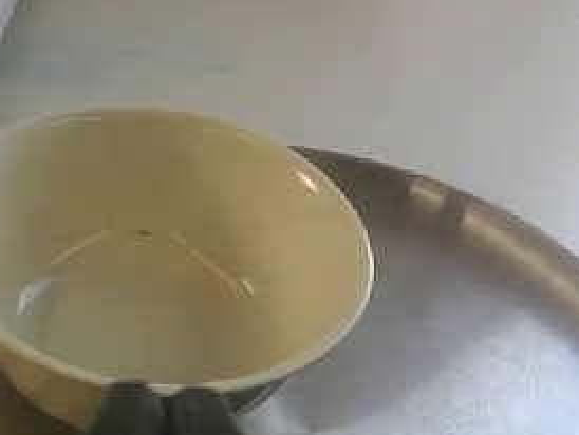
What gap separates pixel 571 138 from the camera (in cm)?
48.5

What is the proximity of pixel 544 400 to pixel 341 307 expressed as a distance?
89mm

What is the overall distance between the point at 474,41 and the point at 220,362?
11.36 inches

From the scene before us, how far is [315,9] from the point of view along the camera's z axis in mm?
551

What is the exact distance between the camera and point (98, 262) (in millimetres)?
344

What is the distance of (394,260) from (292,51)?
0.550ft

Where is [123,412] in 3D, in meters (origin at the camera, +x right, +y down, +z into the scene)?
(-0.017, 0.020, 0.106)

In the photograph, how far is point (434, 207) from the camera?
1.289 ft

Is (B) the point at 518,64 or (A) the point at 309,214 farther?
(B) the point at 518,64

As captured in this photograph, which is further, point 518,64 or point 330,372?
point 518,64

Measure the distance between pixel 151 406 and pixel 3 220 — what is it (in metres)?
0.221

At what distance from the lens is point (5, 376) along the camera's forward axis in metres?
0.301

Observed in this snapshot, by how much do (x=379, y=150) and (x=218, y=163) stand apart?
4.92 inches

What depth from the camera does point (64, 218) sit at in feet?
1.117

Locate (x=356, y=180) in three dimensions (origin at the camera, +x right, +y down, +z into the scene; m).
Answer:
(0.025, -0.014, 0.397)

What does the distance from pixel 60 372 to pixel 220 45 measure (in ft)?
0.927

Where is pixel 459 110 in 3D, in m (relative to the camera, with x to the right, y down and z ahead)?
(0.077, -0.049, 0.490)

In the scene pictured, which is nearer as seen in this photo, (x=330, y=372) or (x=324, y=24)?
(x=330, y=372)

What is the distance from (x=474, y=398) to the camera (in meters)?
0.335

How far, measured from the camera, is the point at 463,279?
0.377m

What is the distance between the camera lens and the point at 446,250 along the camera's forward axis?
0.385 metres
